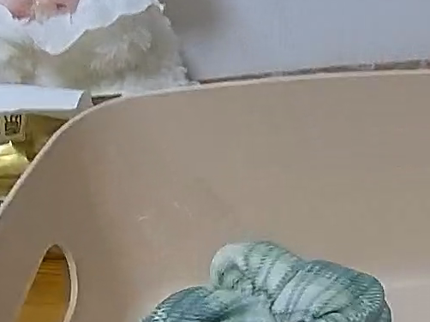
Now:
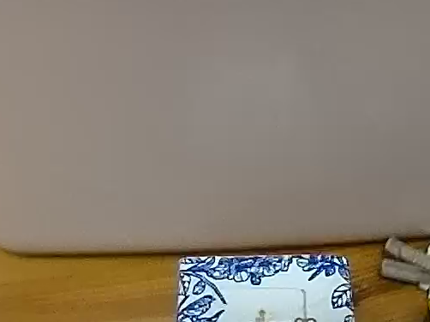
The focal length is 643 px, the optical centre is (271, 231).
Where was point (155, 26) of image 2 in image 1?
out of view
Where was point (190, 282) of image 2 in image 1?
out of view
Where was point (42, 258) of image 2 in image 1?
out of view
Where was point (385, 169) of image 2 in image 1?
out of view
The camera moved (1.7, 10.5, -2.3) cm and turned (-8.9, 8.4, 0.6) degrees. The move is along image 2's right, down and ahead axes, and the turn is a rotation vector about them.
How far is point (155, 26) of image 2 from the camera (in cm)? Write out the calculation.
Match in image 1: out of view, so can't triangulate
Depth ≈ 15.6 cm
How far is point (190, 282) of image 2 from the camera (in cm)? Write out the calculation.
Match in image 1: out of view, so can't triangulate
Depth ≈ 16.5 cm
